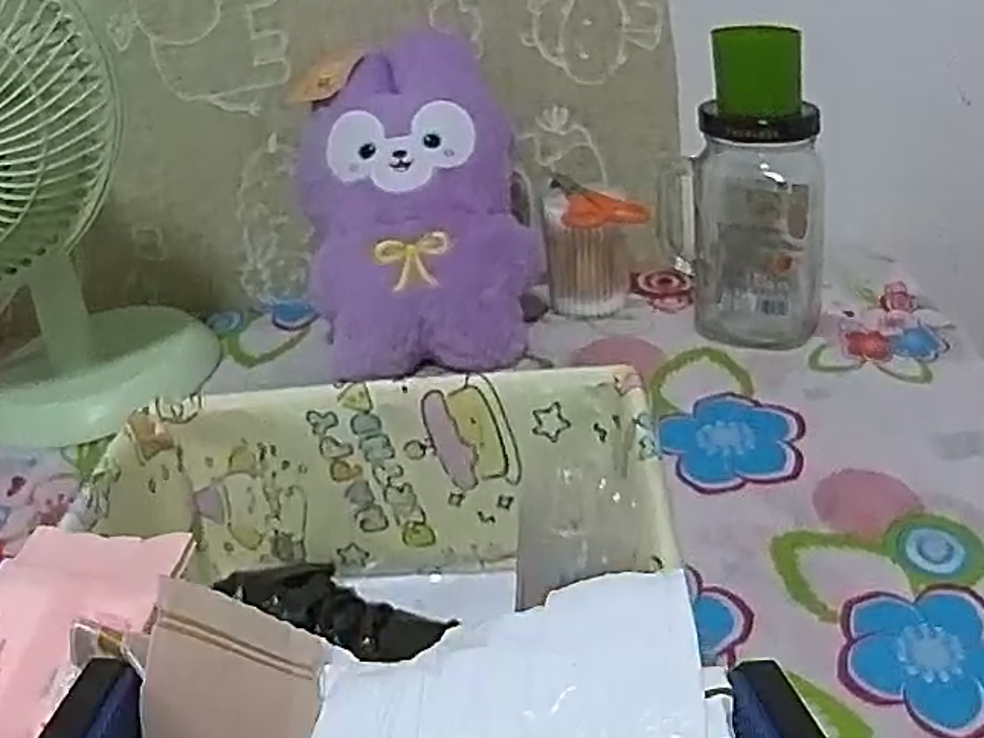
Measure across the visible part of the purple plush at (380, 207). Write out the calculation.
Actual span ~ 12.2 cm
Edge pixels: (307, 215), (506, 194)
Span in the image = sqrt((506 - 307)**2 + (215 - 194)**2) = 200 px
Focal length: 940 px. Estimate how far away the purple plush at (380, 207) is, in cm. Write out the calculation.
Depth = focal length * actual span / span in the image = 940 * 12.2 / 200 = 57.3 cm
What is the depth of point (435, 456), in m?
0.357
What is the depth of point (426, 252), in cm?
53.7
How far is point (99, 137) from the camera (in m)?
0.456
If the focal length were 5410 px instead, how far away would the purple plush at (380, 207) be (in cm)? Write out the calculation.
Depth = focal length * actual span / span in the image = 5410 * 12.2 / 200 = 330.0 cm
